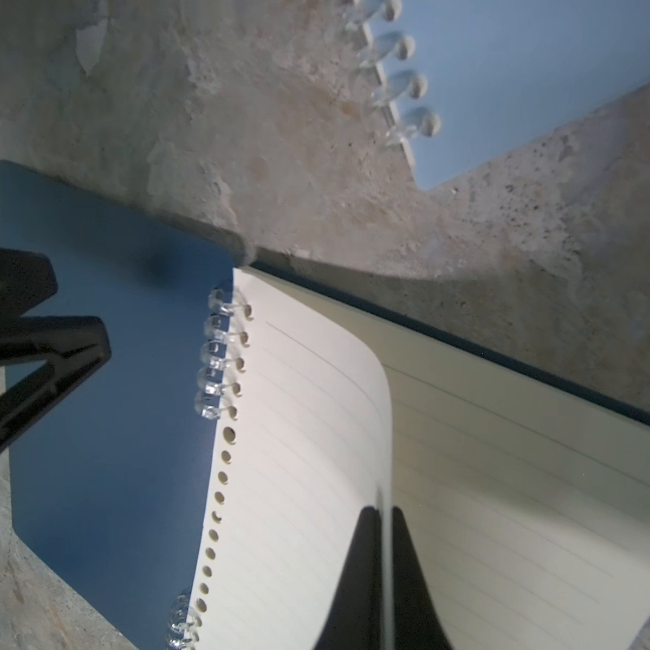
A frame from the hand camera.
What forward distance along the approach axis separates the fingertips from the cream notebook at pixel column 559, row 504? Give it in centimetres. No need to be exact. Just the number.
1
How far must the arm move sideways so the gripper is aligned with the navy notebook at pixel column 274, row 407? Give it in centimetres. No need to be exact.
4 to the left
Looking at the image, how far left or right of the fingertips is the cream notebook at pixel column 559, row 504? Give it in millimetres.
54 to the right
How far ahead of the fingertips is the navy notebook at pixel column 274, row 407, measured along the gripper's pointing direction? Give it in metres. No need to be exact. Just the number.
0.05
